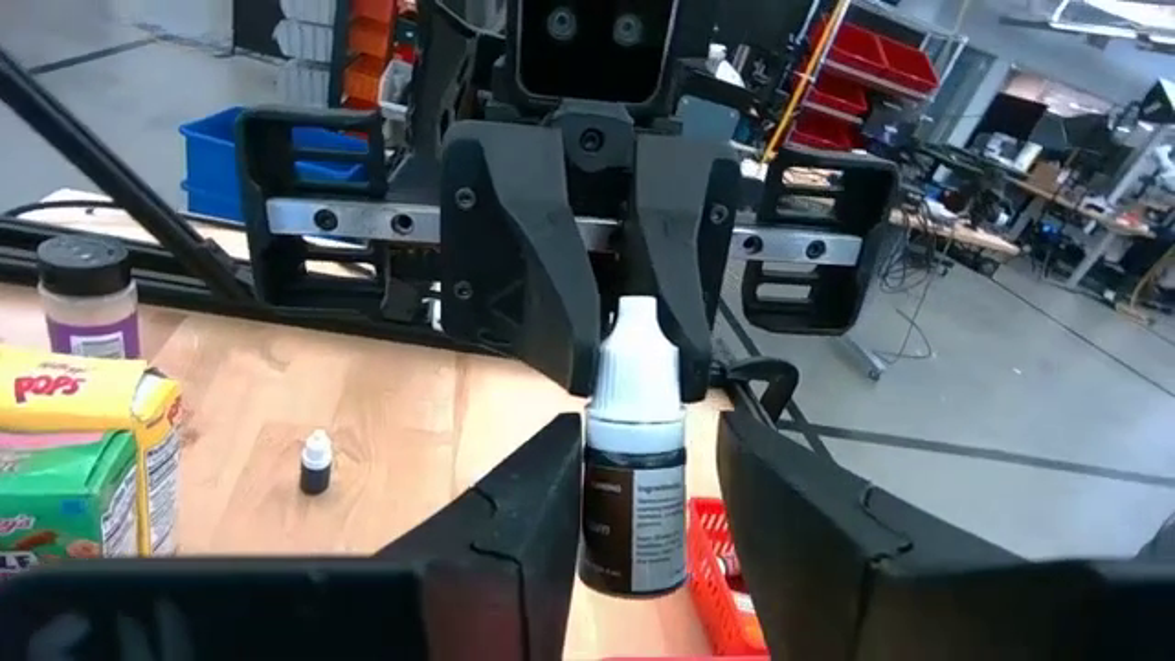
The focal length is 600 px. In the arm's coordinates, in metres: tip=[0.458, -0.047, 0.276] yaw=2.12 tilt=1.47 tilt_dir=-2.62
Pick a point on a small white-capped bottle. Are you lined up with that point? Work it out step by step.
Small white-capped bottle: at (634, 458)
Going straight down, the gripper lands at: (647, 434)
Gap right in the image ~ -0.004 m
Gap up in the image ~ -0.013 m
Image right, in the arm's axes = (cos(yaw), sin(yaw)) = (cos(2.12), sin(2.12)) = (-0.522, 0.853)
Image up, in the arm's axes = (-sin(yaw), cos(yaw)) = (-0.853, -0.522)
Move = gap right * image right + gap up * image up = -0.004 * (-0.522, 0.853) + (-0.013) * (-0.853, -0.522) = (0.013, 0.003) m
Goal = tip + move = (0.458, -0.047) + (0.013, 0.003) = (0.471, -0.044) m
Length of the move = sqrt(0.013**2 + 0.003**2) = 0.013 m
Lined up (within 0.02 m)? 0.013 < 0.02, so yes
